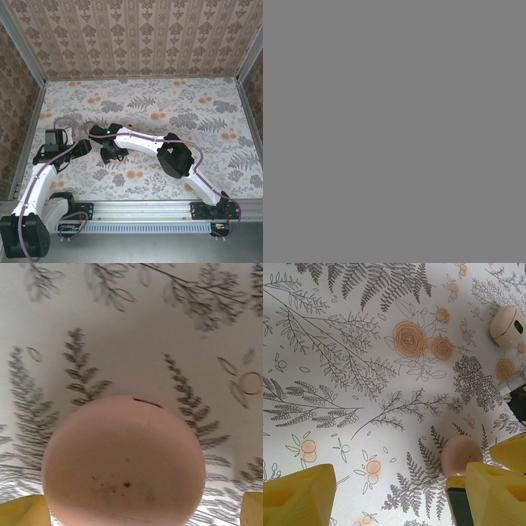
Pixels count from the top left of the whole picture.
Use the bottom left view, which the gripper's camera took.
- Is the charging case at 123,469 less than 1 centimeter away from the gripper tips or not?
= no
